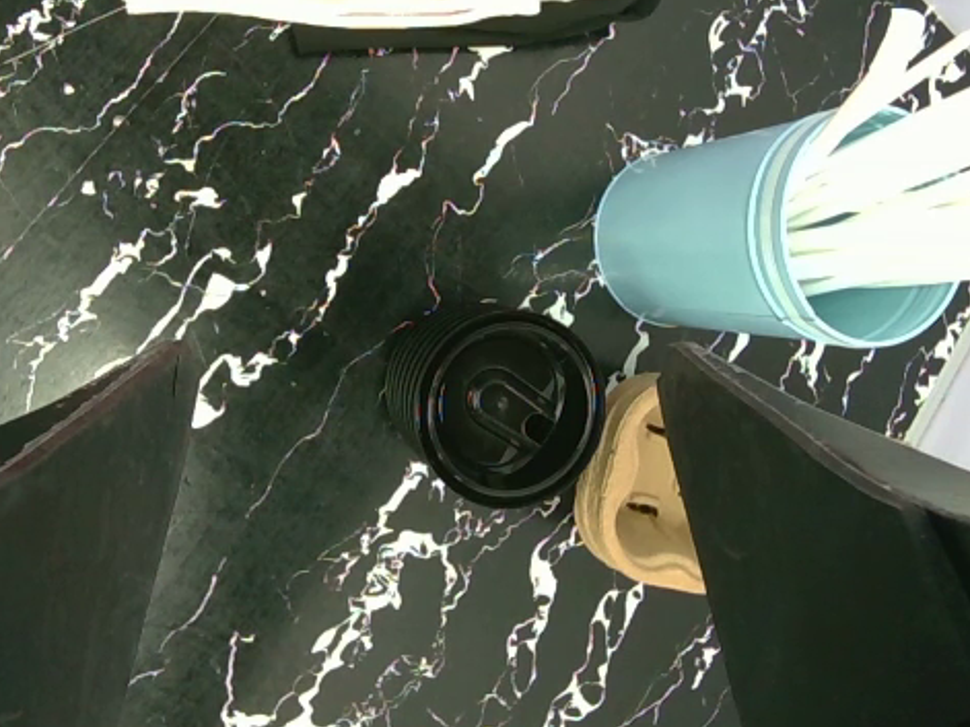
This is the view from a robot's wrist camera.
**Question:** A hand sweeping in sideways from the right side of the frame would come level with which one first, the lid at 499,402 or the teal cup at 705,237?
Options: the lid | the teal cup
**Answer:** the teal cup

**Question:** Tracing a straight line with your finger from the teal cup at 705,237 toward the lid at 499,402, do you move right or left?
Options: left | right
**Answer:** left

